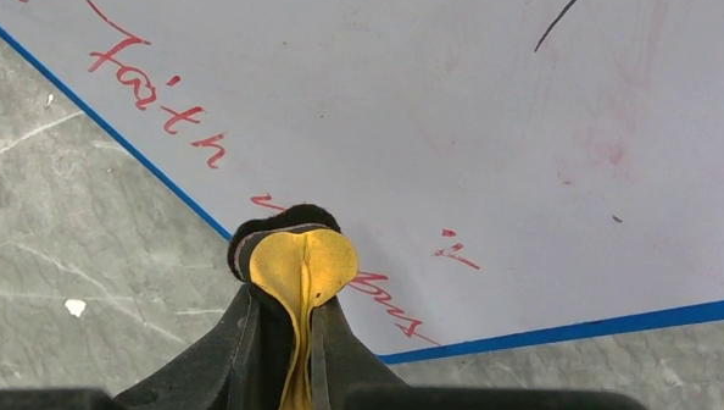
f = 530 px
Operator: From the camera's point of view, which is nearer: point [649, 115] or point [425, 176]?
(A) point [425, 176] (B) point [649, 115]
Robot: (B)
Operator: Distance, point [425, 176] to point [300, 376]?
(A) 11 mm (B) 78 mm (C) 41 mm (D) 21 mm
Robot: (B)
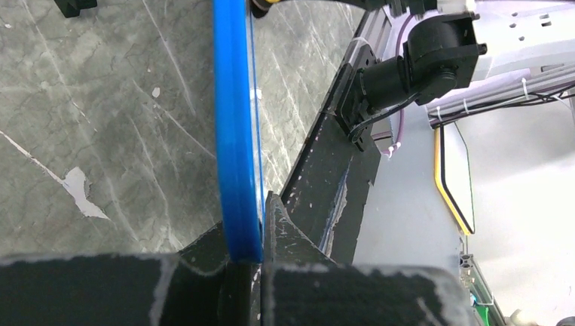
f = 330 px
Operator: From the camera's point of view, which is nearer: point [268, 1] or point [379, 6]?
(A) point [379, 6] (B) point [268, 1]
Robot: (A)
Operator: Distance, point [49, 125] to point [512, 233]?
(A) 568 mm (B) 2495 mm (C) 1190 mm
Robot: (C)
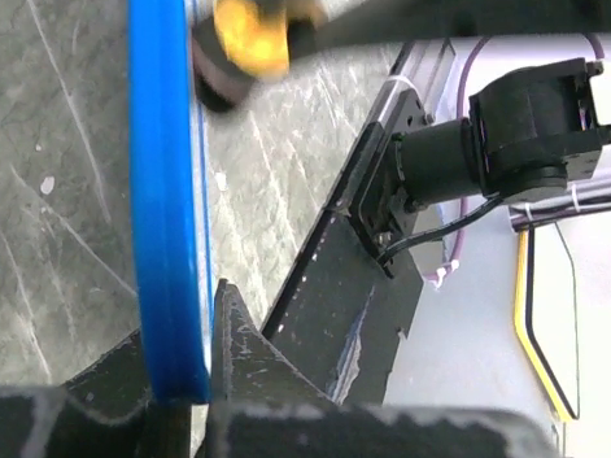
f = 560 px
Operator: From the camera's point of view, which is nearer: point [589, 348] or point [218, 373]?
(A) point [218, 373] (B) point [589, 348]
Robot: (A)
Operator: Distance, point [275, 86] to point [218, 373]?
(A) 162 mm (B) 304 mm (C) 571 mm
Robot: (B)
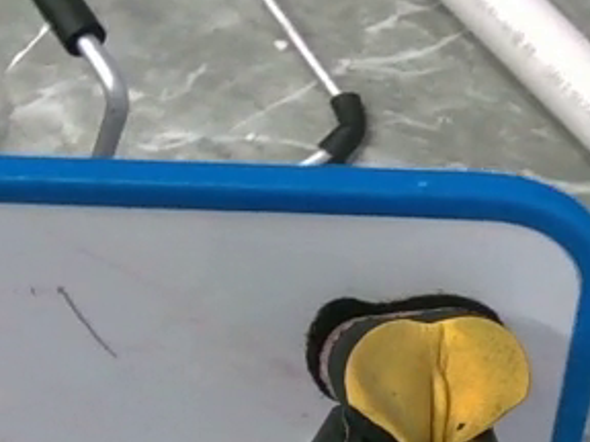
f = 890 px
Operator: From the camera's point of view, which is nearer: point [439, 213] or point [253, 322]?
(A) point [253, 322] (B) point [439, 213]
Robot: (B)
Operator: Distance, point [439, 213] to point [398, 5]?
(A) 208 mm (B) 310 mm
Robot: (A)
